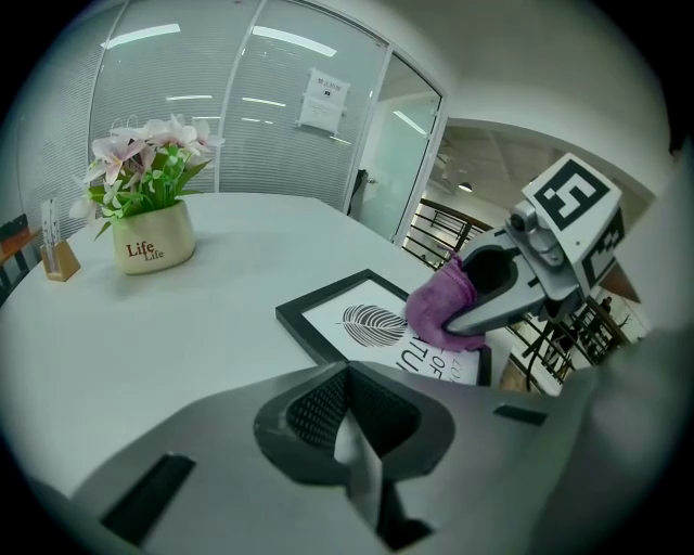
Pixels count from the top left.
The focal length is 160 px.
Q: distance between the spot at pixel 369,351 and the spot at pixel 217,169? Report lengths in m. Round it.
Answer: My estimate is 1.38 m.
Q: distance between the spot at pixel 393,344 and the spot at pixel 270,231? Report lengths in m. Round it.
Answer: My estimate is 0.32 m.
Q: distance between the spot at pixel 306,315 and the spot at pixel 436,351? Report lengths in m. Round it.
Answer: My estimate is 0.14 m.
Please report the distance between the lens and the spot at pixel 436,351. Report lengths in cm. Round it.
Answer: 15 cm or so.
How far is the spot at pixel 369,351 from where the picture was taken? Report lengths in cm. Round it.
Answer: The spot at pixel 369,351 sits about 14 cm away.
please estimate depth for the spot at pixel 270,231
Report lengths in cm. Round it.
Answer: I'd say 32 cm.
